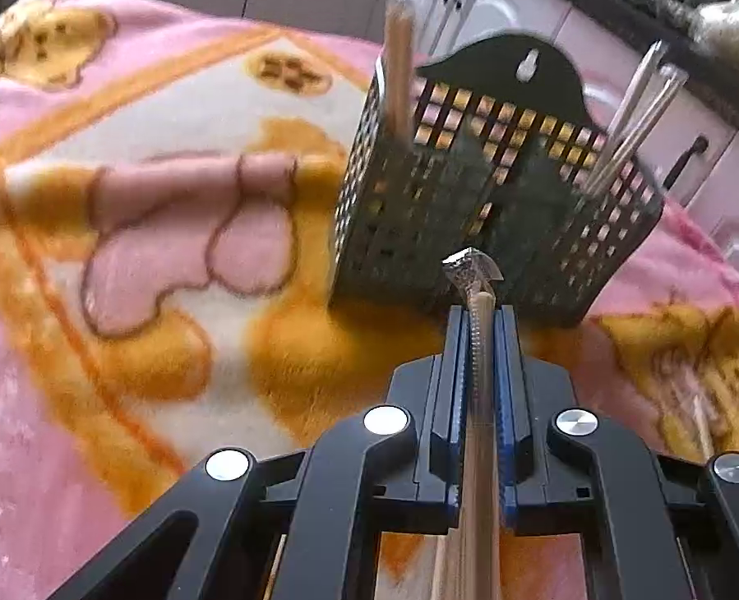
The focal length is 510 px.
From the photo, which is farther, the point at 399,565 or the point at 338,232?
the point at 338,232

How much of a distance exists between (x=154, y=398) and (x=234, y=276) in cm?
9.1

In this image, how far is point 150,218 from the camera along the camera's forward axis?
0.960ft

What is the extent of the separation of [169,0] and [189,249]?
1325mm

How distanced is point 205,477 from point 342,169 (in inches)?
12.29

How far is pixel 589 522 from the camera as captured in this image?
0.225 ft

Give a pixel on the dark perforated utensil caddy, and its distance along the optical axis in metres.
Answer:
(480, 205), 0.249 metres

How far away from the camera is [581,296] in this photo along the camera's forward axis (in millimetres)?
311

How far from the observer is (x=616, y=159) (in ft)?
0.937

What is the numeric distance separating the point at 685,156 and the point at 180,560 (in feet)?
2.175

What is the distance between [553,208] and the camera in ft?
0.834

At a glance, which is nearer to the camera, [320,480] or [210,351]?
[320,480]

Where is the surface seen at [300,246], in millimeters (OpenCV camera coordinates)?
(-44, -33, 318)

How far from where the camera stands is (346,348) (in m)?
0.273

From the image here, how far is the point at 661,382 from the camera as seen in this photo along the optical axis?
31.7 centimetres

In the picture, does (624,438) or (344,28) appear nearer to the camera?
(624,438)

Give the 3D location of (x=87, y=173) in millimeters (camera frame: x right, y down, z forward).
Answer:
(-184, -68, 281)

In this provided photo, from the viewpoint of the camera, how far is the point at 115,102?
0.356 metres

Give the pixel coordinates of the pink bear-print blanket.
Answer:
(28, 255)
